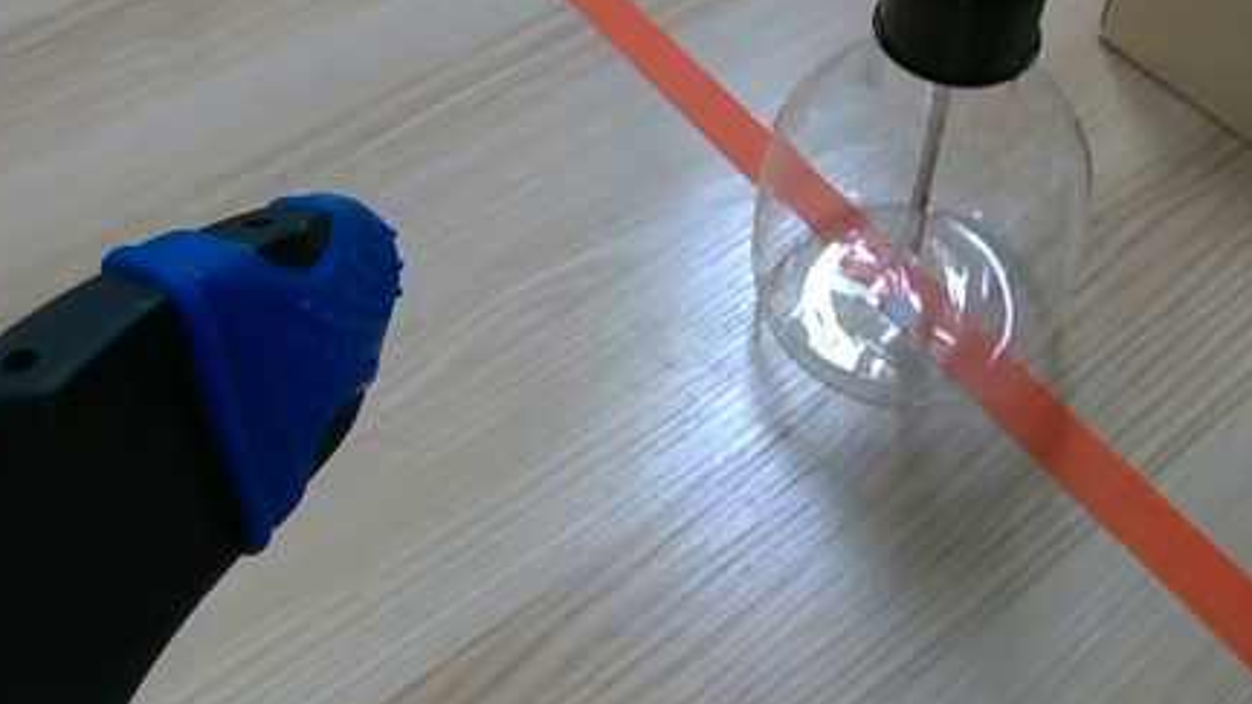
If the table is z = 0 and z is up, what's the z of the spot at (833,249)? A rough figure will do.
0.06 meters
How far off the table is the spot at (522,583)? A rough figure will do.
0.00 meters
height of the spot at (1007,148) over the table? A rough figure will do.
0.09 meters
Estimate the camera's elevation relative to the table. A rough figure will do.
0.30 meters
